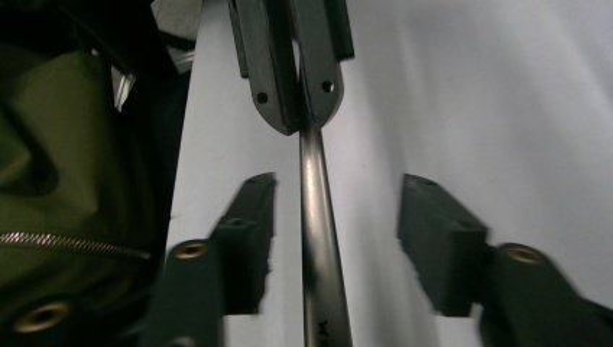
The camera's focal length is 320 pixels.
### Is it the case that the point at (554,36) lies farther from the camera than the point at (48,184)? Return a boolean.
false

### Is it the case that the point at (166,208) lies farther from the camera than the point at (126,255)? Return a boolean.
true

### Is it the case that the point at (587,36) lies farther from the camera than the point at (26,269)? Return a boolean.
false

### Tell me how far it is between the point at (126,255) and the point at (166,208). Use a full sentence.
The segment joining the point at (126,255) and the point at (166,208) has a length of 1.9 in.

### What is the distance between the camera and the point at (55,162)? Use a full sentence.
The image puts the point at (55,162) at a depth of 8.9 in.

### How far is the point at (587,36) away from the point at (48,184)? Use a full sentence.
The Euclidean distance from the point at (587,36) to the point at (48,184) measures 13.4 in.

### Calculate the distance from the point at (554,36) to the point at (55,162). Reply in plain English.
Straight-line distance, the point at (554,36) to the point at (55,162): 12.9 in.

